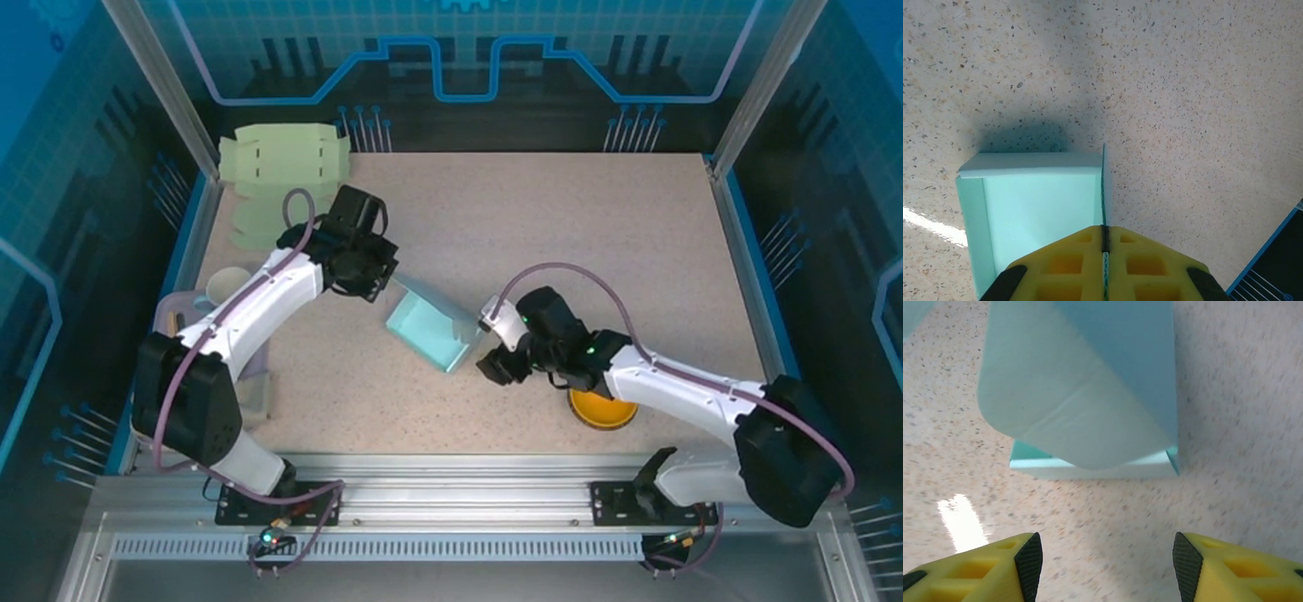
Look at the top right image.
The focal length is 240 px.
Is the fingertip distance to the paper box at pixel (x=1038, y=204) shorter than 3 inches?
no

